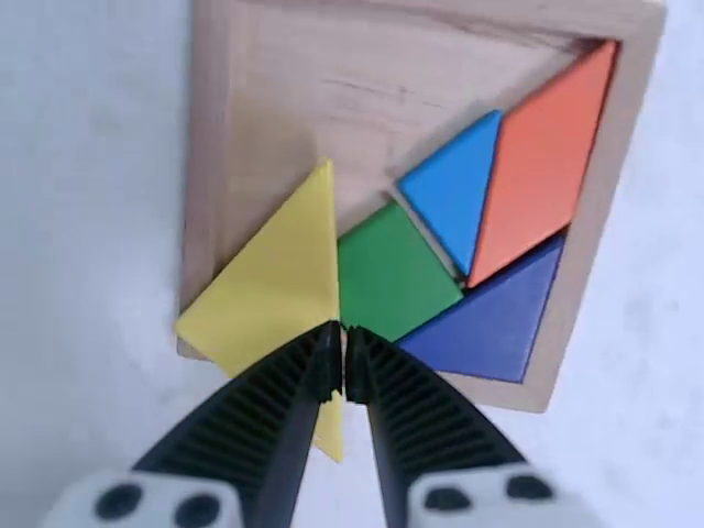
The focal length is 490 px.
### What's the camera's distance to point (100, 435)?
17.0 cm

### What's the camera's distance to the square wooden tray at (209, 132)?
13.7 cm

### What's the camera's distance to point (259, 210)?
14.7 cm

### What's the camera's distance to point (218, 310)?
15.0 cm

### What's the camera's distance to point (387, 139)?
14.1 cm

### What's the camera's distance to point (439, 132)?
14.0 cm

